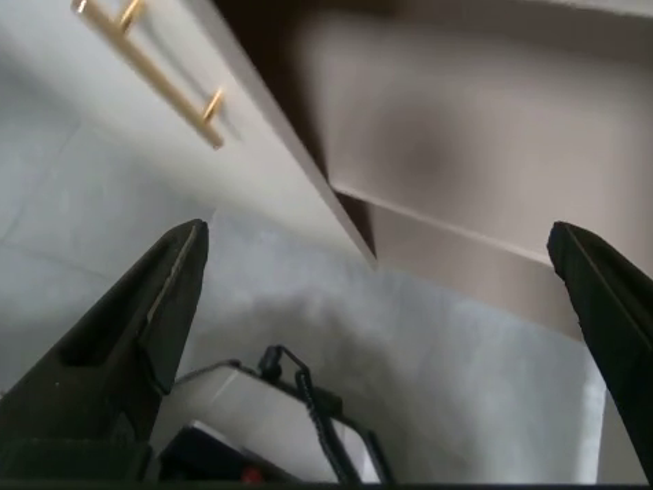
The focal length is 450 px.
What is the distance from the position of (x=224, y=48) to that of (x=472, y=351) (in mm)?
680

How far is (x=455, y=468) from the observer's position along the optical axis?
0.751 meters

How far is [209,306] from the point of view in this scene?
1.003m

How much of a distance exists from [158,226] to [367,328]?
0.470m

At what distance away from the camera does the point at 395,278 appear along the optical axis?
2.903ft

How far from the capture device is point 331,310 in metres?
0.908

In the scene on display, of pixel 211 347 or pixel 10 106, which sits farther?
pixel 211 347

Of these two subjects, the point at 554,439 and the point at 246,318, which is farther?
the point at 246,318

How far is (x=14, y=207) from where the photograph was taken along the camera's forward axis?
68.2 centimetres

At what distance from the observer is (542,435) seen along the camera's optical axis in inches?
28.42

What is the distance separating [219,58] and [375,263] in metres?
0.612

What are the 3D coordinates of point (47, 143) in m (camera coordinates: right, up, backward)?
(-0.413, 0.150, -0.685)

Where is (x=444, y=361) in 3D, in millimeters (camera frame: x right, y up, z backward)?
(215, -211, -809)

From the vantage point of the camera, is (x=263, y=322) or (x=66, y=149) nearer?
(x=66, y=149)

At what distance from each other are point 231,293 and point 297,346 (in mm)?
195

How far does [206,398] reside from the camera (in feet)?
2.222

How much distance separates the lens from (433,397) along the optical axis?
2.618ft

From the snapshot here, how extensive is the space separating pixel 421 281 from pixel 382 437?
0.293 m

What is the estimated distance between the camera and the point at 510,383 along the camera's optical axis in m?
0.763

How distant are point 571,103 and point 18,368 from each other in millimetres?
925

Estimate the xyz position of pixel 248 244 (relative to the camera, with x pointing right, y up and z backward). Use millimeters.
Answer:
(-173, 2, -1011)
